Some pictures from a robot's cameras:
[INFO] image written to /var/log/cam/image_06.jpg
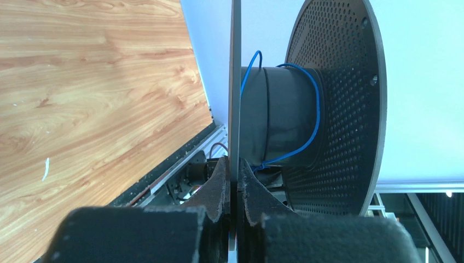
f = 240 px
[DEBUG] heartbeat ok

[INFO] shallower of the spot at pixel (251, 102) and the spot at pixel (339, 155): spot at pixel (339, 155)
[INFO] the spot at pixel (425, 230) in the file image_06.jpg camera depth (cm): 406.9
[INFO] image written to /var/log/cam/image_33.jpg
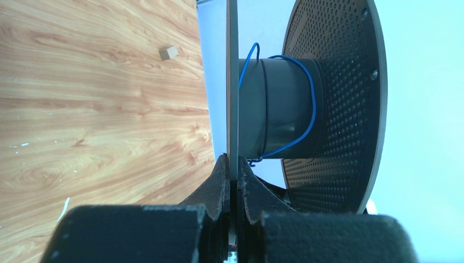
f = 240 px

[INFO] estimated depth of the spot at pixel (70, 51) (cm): 37.5
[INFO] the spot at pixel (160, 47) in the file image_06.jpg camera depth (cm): 63.0
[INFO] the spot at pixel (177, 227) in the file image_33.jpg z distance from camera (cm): 3.2
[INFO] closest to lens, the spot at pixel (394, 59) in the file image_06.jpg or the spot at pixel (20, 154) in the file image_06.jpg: spot at pixel (20, 154) in the file image_06.jpg
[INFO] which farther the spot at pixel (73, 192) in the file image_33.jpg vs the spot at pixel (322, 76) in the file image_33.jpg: spot at pixel (73, 192) in the file image_33.jpg
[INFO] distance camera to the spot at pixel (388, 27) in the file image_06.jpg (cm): 64.3
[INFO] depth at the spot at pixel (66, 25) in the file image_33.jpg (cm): 37.3
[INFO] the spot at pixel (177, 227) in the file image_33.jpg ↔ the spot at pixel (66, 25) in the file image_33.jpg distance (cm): 46.8
